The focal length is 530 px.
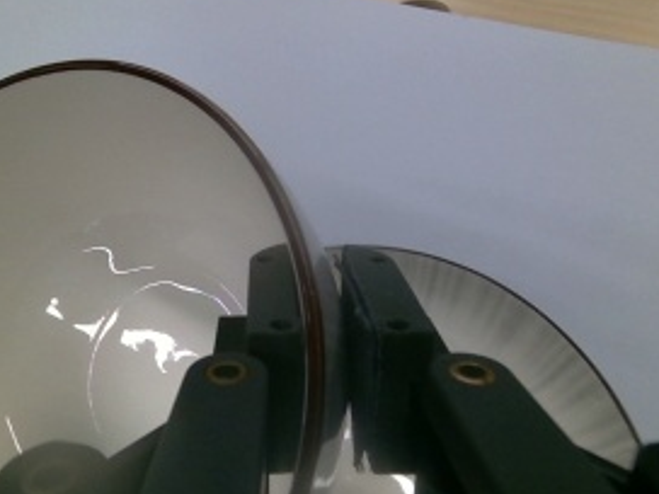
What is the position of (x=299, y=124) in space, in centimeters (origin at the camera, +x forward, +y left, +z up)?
(31.4, 1.8, 7.3)

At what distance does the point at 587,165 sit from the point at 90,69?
0.246 m

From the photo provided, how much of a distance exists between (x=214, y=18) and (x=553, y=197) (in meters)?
0.276

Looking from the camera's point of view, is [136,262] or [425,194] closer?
[136,262]

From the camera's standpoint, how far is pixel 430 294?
0.219 m

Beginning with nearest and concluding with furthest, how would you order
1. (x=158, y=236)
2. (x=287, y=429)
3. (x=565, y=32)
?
(x=287, y=429) < (x=158, y=236) < (x=565, y=32)

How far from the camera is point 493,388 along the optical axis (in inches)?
2.65

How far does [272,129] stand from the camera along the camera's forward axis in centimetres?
31.4

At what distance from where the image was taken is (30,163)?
0.418ft

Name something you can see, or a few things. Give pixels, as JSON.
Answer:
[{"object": "plate", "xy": [534, 354]}]

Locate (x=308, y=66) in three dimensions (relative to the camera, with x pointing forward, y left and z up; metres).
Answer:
(0.345, 0.014, 0.118)

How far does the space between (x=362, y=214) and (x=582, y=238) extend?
100 mm

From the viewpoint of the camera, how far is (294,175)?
0.953 feet

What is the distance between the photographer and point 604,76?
312 millimetres

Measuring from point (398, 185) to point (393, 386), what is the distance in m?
0.212

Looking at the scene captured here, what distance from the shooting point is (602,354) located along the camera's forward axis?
222mm

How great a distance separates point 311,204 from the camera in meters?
0.277

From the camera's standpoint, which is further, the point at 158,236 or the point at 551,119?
the point at 551,119
